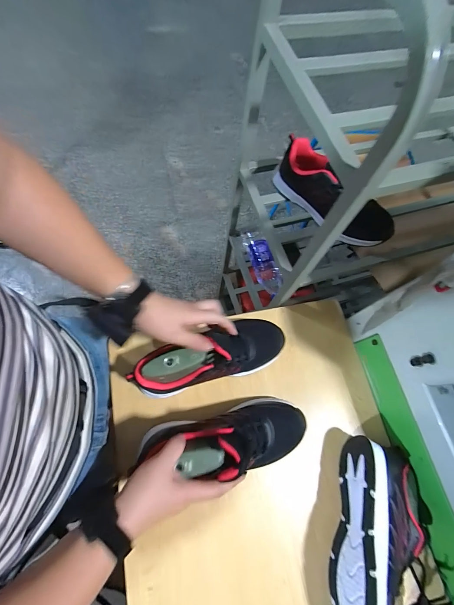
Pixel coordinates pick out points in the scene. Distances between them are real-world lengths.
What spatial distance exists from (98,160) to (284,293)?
1641mm

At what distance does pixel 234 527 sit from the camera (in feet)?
1.463

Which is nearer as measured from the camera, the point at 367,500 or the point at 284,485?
the point at 367,500

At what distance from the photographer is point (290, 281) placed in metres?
0.499

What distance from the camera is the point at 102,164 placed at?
1.635 metres

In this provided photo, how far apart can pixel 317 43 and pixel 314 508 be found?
73.2cm

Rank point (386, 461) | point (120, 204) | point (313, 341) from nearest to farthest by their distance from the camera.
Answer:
point (386, 461) → point (313, 341) → point (120, 204)

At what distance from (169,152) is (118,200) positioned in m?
0.455

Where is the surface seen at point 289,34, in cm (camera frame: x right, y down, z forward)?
(8.7, -37.3, 38.7)

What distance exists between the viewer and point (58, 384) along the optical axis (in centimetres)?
28.1

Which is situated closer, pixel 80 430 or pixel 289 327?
pixel 80 430

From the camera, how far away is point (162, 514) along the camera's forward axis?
32.7cm

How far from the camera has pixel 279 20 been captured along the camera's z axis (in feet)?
1.211

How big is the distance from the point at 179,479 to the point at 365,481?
0.279 meters

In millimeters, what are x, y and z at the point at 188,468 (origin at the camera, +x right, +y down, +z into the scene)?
(-50, 214, 360)

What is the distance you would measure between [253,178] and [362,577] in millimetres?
685

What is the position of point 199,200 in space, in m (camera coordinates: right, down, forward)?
(-0.153, -0.569, 1.547)

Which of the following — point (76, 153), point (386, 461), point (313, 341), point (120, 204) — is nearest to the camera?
point (386, 461)

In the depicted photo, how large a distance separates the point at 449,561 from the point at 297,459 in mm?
262

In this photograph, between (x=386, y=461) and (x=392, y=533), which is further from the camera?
(x=386, y=461)

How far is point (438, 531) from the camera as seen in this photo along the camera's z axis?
44.4cm

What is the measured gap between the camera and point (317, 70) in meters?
0.349

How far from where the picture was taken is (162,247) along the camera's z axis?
145.2 centimetres
